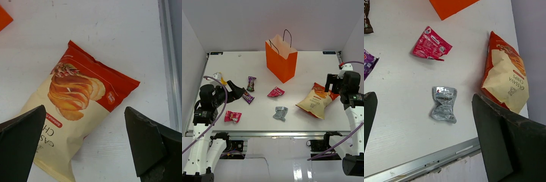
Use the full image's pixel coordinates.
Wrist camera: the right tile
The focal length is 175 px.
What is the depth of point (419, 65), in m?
0.443
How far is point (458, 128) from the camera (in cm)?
49.7
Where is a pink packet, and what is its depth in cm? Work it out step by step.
Location: (431, 45)
Edge pixels: (418, 39), (444, 54)
Size in the image = sqrt((444 - 418)^2 + (54 - 39)^2) = 30 px
Physical size: about 8.2 cm
Distance from the camera = focal length * physical size / size in the image = 175 * 8.2 / 30 = 47.8 cm
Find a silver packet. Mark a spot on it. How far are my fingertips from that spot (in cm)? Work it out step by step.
Where the fingertips would meet: pixel (423, 96), depth: about 14.9 cm
Silver packet: pixel (444, 104), depth: about 45.1 cm
Forward = object depth - fingertip depth = 45.1 - 14.9 = 30.2 cm
Right of the fingertips: about 4.2 cm
Down from the fingertips: about 5.4 cm
Straight-line distance = sqrt(forward^2 + right^2 + down^2) = sqrt(30.2^2 + 4.2^2 + 5.4^2) = 31.0 cm
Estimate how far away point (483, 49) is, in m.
0.622
